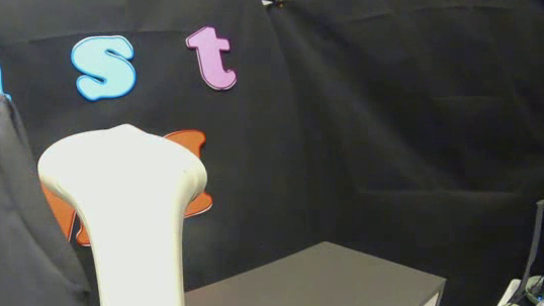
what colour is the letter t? the letter t is a pinkish purple.
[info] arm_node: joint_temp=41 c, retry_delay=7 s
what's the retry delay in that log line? 7 seconds
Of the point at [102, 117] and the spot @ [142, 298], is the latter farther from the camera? No
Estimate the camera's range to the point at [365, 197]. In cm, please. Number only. 136.3
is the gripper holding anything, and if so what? i can't tell for sure, since no gripper fingers are clearly visible around the white object in front.
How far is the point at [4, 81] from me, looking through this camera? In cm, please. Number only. 68.1
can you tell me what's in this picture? there's a big white rounded object in front of a black cloth backdrop with colourful letters on it, plus a grey boxy surface at the bottom.
